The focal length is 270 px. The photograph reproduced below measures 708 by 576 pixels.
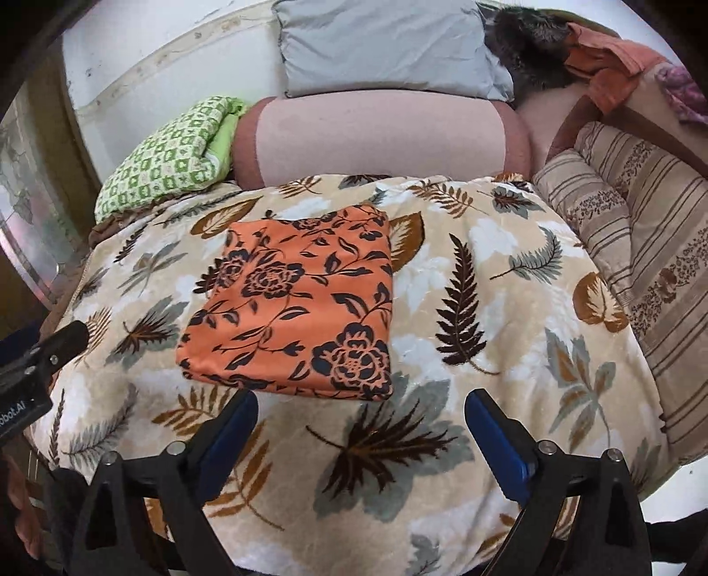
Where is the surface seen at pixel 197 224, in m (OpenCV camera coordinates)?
(-0.364, -0.193, 0.513)

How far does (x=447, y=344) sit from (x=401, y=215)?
0.270 m

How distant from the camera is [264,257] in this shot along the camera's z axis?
1.149ft

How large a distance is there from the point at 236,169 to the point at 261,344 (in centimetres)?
58.9

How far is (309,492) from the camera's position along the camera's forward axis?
21.0cm

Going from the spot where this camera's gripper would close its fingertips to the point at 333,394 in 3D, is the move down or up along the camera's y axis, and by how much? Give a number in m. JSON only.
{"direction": "down", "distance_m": 0.045}

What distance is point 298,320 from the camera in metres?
0.282

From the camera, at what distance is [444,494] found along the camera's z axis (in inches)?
7.86

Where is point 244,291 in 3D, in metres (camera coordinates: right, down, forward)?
(-0.142, -0.024, 0.319)

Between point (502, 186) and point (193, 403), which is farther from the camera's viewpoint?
point (502, 186)

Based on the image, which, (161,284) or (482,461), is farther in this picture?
(161,284)

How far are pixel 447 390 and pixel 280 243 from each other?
292 mm

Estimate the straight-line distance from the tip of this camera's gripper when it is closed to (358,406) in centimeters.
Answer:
14.7

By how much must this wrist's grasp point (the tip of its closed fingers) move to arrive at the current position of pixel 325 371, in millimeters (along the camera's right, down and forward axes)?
(-32, 19, 114)

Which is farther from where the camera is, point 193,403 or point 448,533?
point 193,403

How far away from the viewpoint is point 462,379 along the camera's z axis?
0.898ft

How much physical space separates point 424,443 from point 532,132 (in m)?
0.830

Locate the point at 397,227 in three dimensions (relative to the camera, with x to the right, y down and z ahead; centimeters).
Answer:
(6.6, -14.2, 45.0)

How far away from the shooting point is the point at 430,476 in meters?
0.213

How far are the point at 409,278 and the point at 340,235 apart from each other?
0.114m

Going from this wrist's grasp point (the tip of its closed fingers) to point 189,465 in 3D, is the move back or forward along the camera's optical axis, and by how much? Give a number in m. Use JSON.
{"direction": "back", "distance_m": 0.066}

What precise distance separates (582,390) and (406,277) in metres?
0.285

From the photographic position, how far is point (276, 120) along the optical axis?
54.6 centimetres

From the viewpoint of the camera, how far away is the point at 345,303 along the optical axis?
0.287 metres

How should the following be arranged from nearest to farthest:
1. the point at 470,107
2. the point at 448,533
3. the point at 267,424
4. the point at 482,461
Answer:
the point at 448,533, the point at 482,461, the point at 267,424, the point at 470,107

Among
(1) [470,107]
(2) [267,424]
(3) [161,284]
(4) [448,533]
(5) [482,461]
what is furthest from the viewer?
(1) [470,107]

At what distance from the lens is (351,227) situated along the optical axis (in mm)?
375
